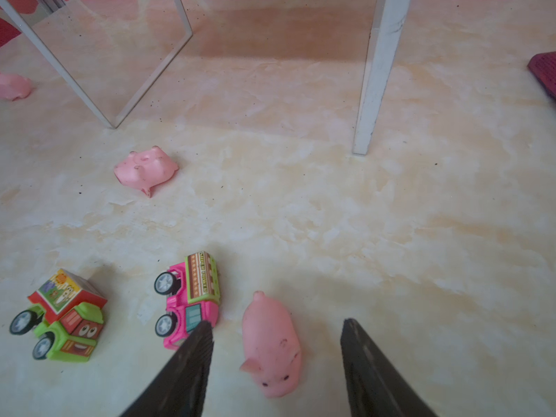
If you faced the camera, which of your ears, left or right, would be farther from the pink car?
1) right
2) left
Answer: 2
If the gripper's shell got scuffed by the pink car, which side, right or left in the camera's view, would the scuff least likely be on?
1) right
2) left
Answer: 1
